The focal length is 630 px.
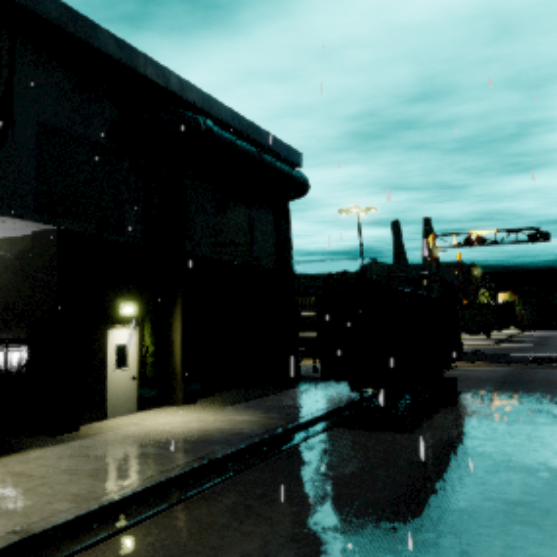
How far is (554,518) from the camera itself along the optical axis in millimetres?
10978

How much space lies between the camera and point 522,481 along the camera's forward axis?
13233 millimetres

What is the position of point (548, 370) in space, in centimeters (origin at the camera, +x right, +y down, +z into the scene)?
(1420, 443, 3956)

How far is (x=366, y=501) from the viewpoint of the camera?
1151cm

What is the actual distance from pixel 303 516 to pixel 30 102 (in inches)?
440

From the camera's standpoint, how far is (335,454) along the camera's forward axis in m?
15.2

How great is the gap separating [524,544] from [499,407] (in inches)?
563

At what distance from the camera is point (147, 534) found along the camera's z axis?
935cm

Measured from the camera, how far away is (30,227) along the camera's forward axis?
589 inches

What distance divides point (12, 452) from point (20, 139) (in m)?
7.17

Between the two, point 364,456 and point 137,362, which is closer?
point 364,456

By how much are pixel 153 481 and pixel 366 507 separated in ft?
11.2

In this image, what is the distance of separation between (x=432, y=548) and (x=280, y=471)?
174 inches

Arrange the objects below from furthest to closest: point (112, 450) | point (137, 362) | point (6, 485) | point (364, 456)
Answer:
point (137, 362), point (364, 456), point (112, 450), point (6, 485)

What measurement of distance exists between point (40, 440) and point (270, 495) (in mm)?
5926

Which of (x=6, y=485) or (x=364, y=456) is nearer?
(x=6, y=485)

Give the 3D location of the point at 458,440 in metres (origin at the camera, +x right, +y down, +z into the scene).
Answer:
(4.06, 3.65, 17.22)

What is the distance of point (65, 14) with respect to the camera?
14.4 meters

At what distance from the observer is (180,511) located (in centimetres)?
1051

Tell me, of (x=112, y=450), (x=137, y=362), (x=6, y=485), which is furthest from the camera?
(x=137, y=362)

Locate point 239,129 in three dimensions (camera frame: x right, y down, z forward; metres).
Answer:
(-1.62, -5.97, 24.35)

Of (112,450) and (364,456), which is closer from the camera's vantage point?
(112,450)

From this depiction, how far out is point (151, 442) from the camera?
14513mm
